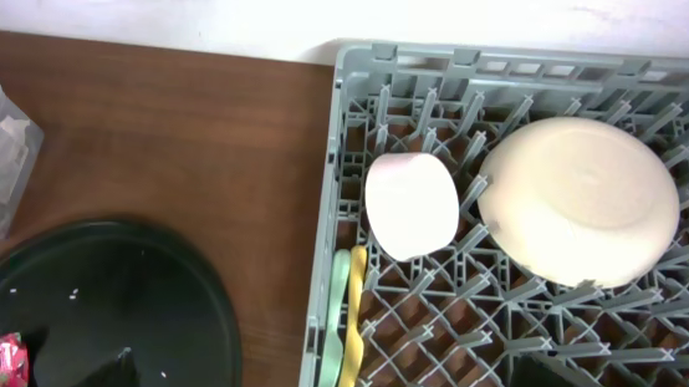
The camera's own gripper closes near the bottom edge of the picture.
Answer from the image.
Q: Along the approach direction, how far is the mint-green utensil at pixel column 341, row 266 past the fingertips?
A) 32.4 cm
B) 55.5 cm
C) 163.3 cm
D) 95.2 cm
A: A
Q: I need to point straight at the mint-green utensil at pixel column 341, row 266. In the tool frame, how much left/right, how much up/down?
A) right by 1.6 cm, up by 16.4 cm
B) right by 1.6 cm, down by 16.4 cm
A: B
